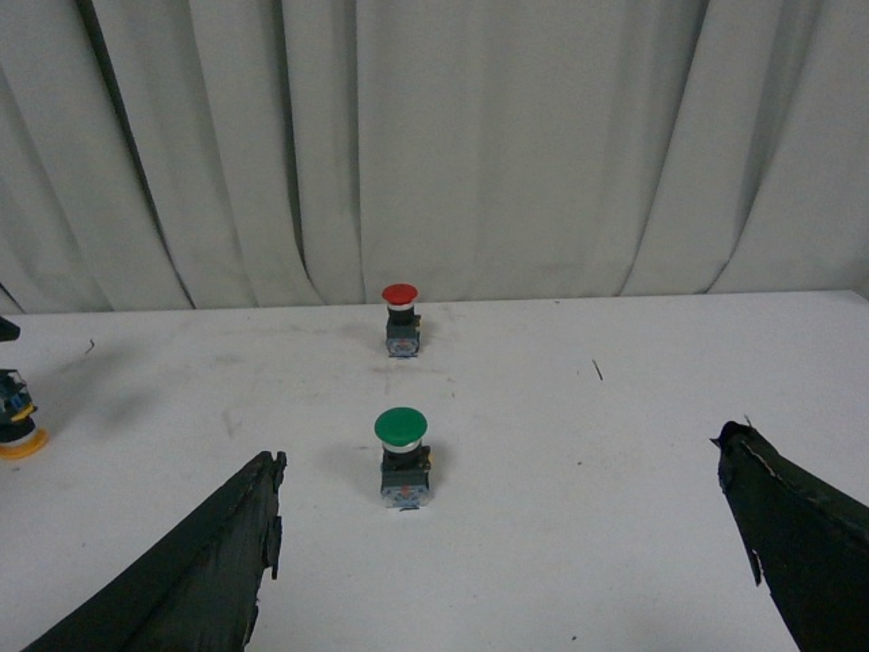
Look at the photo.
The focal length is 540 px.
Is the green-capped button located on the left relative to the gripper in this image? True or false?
true
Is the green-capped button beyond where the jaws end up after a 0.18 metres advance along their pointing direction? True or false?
true
